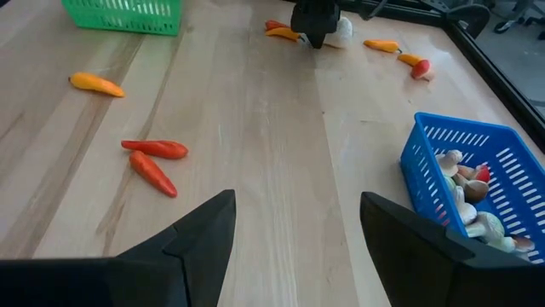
Compute the norm of the vector from the spot at pixel x=37, y=99 to the blue basket at x=477, y=184. (Unit: centimeters) Roughly is fine.
45 centimetres.
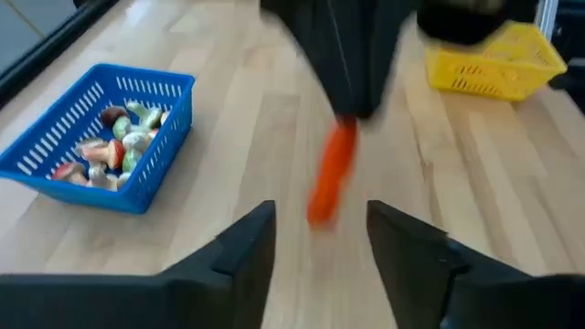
Compute the norm of the vector from the spot at pixel x=391, y=58 to the spot at pixel x=459, y=59. (Unit: centimeters) Roughly is fine.
32 centimetres.
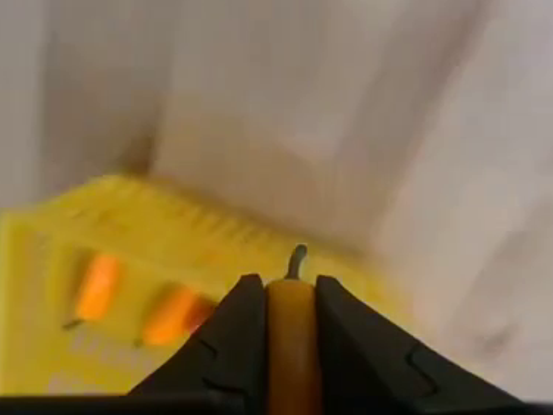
Compute the norm of the vector from the orange carrot-like stick at x=290, y=339 to the spot at pixel x=43, y=283. (Unit: centimeters) Roughly is fine.
14 centimetres.
